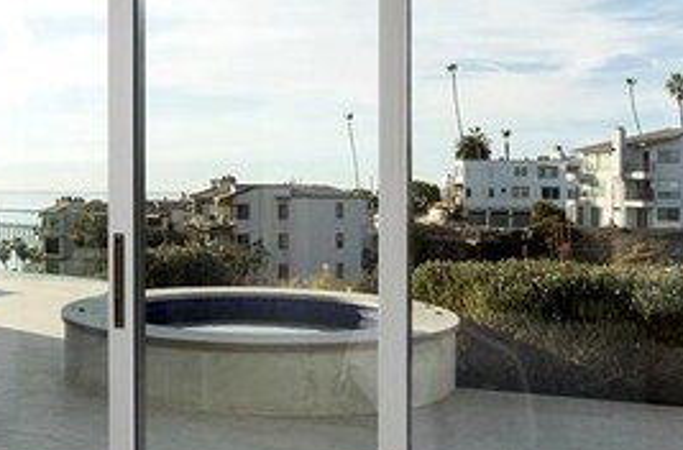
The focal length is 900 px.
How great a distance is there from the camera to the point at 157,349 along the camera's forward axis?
11.6 ft

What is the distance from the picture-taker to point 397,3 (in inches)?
124

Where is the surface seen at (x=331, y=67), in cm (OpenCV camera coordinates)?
(-5, -58, 333)

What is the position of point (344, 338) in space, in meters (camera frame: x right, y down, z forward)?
(0.00, 0.42, 3.38)

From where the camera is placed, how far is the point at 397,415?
3.24m

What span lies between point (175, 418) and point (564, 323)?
1488 mm

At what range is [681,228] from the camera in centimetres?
308

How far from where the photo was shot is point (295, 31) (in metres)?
3.36

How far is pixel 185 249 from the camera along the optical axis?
3.49 metres

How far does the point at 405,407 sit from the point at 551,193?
88 centimetres

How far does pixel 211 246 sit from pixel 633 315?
1482 millimetres

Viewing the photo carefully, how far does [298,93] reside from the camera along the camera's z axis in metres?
3.36

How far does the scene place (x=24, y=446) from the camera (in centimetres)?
375

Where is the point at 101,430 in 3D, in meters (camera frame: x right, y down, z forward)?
(-1.01, 0.87, 3.67)

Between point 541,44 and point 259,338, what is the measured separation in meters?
1.44

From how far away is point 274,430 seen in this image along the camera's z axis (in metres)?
3.45

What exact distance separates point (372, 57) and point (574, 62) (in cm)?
66

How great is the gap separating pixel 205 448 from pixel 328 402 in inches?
21.3
